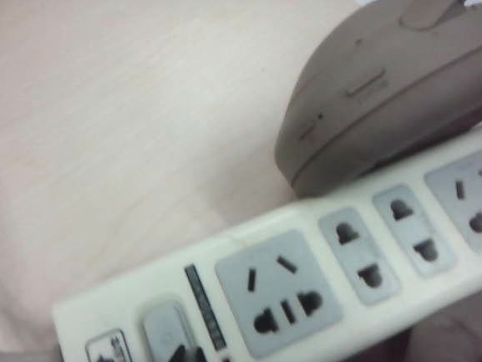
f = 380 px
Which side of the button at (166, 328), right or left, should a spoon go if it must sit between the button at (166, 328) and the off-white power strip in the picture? right
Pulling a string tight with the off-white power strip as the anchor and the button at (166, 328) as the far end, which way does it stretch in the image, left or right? left
